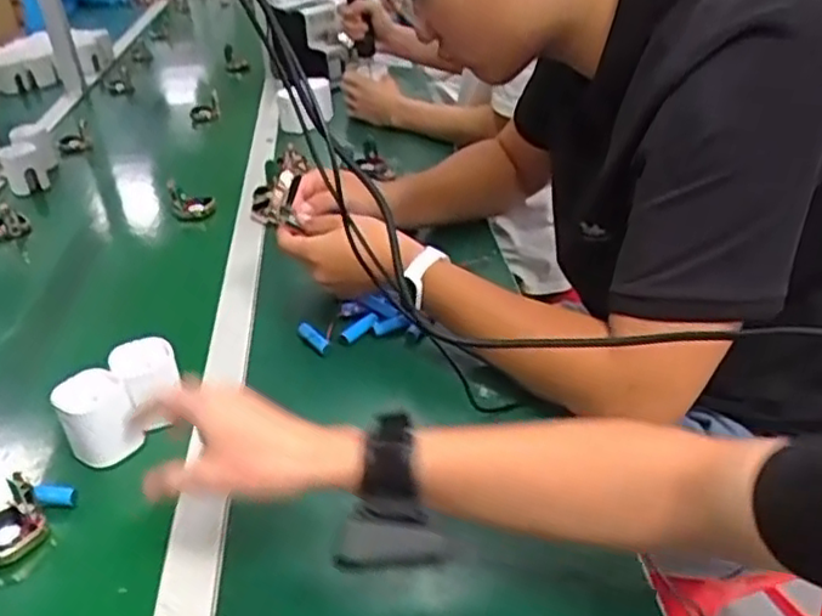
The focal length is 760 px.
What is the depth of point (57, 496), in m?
0.61
